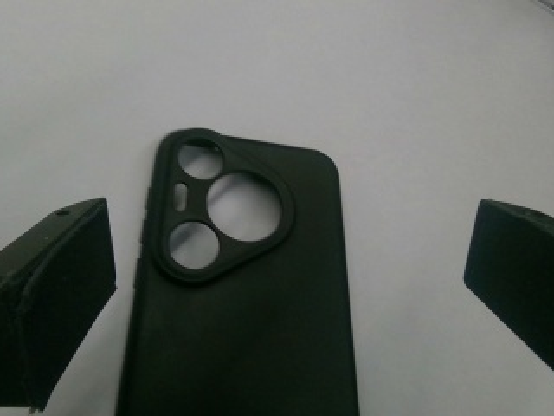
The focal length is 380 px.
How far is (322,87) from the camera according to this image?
20.0cm

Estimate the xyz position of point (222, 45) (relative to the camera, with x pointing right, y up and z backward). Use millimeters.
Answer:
(-28, 84, -193)

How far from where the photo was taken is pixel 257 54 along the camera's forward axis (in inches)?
7.76

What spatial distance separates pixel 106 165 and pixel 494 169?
19.7 cm

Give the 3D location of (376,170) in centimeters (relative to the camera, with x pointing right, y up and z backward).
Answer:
(4.8, 1.8, -18.7)

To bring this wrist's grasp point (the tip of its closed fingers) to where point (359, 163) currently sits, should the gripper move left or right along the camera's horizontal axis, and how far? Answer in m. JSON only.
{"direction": "right", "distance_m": 0.038}

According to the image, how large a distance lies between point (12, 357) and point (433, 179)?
7.38 inches

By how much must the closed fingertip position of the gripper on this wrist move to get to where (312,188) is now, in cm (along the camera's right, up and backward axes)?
(1.3, 1.0, -5.0)

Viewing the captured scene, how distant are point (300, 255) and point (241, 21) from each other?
0.137m

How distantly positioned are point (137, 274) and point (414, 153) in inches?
5.82

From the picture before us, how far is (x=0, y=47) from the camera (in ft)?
0.508

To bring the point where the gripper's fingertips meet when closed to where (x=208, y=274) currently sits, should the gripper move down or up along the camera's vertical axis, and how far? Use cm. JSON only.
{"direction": "down", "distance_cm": 2.1}

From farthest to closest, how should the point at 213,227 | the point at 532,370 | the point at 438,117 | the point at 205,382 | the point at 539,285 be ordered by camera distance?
the point at 438,117
the point at 532,370
the point at 213,227
the point at 205,382
the point at 539,285

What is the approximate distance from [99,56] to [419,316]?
183 millimetres

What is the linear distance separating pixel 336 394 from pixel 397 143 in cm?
12.6

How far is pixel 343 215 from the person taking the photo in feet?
0.560

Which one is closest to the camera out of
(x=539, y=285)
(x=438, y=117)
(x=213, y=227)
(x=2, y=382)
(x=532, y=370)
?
(x=2, y=382)

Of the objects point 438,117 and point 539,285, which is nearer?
point 539,285

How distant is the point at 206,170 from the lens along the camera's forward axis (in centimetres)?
15.8

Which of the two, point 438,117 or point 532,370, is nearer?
point 532,370

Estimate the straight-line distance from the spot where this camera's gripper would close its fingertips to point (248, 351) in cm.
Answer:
5.0

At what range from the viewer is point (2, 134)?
0.457 ft

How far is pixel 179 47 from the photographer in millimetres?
184

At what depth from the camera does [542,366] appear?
16.8 cm

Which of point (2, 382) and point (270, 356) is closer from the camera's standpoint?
point (2, 382)

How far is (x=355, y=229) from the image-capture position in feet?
0.555

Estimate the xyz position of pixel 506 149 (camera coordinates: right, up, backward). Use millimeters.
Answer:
(129, 33, -221)
